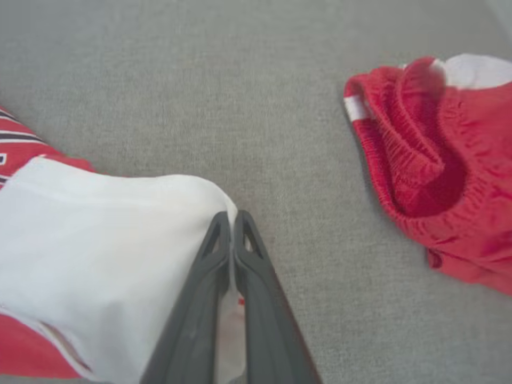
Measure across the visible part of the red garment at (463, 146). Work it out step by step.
Real span: about 14.6 cm
Edge pixels: (463, 55), (463, 280)
Span in pixels = 280 - 55 = 225 px
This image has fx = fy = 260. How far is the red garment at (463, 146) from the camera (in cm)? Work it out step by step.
Distance = focal length * real span / span in pixels = 260 * 14.6 / 225 = 16.9 cm
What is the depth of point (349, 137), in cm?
18.5
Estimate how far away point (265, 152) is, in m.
0.179
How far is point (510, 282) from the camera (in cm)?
15.3
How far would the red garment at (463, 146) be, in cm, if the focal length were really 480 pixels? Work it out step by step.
Distance = focal length * real span / span in pixels = 480 * 14.6 / 225 = 31.1 cm
